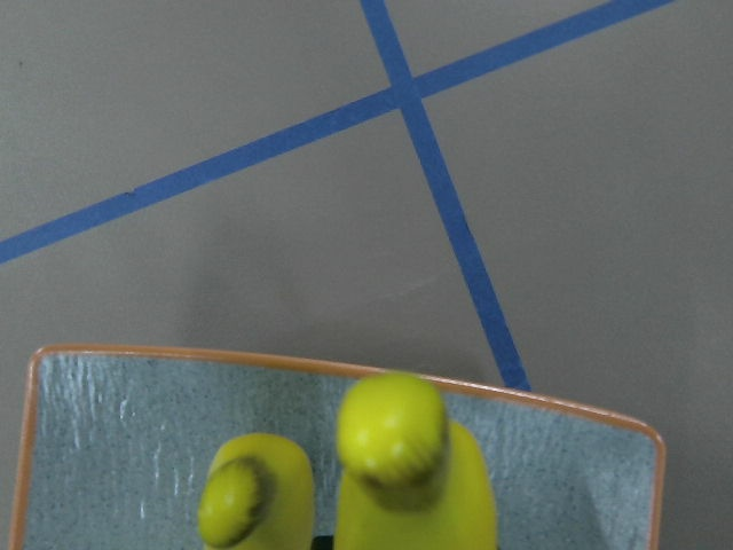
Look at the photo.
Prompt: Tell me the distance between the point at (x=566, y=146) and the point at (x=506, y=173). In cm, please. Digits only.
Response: 3

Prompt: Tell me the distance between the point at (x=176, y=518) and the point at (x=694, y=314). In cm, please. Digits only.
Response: 22

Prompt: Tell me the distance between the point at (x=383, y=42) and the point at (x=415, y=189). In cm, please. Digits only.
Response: 7

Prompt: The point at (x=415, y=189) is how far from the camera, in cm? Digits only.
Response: 23

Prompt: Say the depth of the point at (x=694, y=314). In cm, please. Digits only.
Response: 22

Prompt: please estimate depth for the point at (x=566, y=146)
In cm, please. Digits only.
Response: 23

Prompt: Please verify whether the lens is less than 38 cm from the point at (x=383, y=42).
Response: yes

